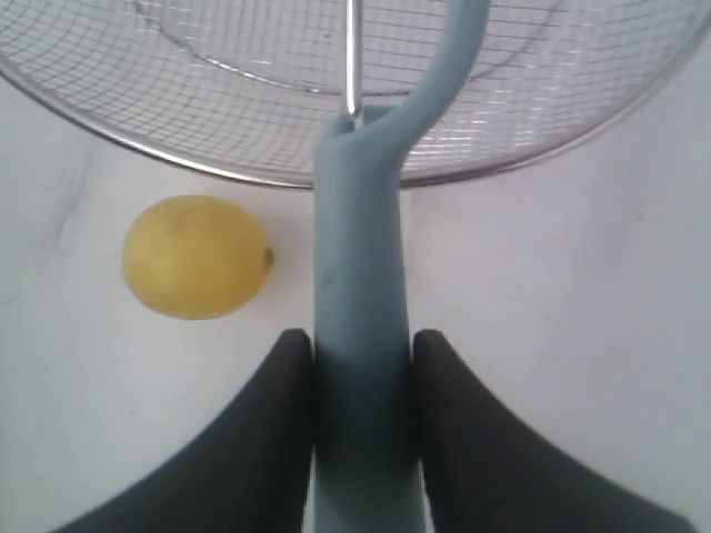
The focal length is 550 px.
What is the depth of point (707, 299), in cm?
25.1
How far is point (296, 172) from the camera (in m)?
0.212
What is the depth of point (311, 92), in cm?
26.3
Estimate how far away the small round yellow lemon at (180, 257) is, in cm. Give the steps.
Actual span ≈ 6.5 cm
Endpoints: (123, 257), (272, 257)
Span in pixels = 272 - 123 = 149 px
Distance from the camera = focal length · actual span / span in pixels = 550 · 6.5 / 149 = 24.0 cm
